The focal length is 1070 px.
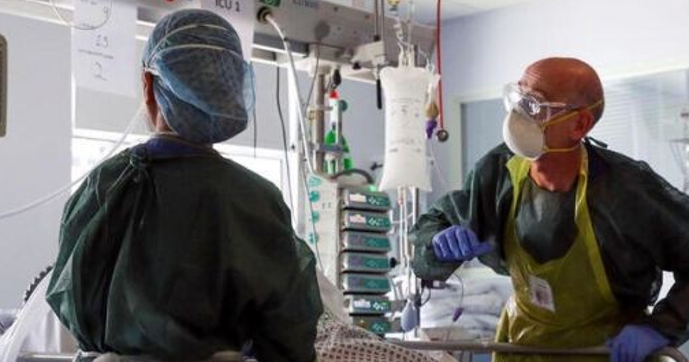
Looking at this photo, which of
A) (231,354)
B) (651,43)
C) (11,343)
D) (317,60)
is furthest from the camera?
(651,43)

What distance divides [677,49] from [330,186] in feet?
12.0

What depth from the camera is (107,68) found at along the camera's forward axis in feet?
9.04

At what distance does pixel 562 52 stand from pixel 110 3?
469 cm

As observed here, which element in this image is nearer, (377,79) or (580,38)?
(377,79)

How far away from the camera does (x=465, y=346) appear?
2663mm

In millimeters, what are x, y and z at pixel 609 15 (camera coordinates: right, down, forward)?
(1674, -1047, 6772)

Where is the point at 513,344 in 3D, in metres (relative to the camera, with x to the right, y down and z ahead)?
(0.43, 0.42, 2.73)

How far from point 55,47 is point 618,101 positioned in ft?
11.4

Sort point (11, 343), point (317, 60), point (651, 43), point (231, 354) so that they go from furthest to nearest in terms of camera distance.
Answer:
1. point (651, 43)
2. point (317, 60)
3. point (11, 343)
4. point (231, 354)

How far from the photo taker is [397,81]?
3357 millimetres

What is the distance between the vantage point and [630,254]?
2617 mm

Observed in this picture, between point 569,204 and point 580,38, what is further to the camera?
point 580,38

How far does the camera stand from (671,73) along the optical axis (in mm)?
6569

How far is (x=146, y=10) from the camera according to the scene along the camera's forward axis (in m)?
2.97

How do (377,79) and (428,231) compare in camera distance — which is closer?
(428,231)

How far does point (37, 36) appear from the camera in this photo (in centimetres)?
585

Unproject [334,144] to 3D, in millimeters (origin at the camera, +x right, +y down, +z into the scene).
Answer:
(-34, -121, 3511)

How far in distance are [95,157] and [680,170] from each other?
349 centimetres

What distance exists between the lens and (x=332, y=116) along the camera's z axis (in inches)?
143

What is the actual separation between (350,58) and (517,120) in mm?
950

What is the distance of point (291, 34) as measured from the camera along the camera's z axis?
330 cm

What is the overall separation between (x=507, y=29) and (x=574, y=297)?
4842mm
